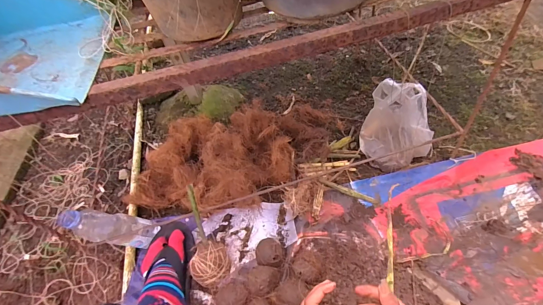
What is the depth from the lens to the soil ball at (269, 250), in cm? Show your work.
Edges: (255, 252), (284, 252)
True span across the line of sight ≈ 6.8 cm
Span in pixels = 284 − 255 = 29 px
Focal length ≈ 290 px
Depth = focal length × true span ÷ span in pixels = 290 × 6.8 ÷ 29 = 68.0 cm
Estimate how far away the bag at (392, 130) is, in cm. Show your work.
Edges: (390, 78), (390, 171)
True span across the line of sight ≈ 24.9 cm
Span in pixels = 171 − 78 = 93 px
Depth = focal length × true span ÷ span in pixels = 290 × 24.9 ÷ 93 = 77.6 cm
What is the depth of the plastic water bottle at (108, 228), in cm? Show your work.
Edges: (57, 218), (157, 231)
True span across the line of sight ≈ 22.4 cm
Span in pixels = √((157 − 57)² + (231 − 218)²) = 101 px
Depth = focal length × true span ÷ span in pixels = 290 × 22.4 ÷ 101 = 64.3 cm
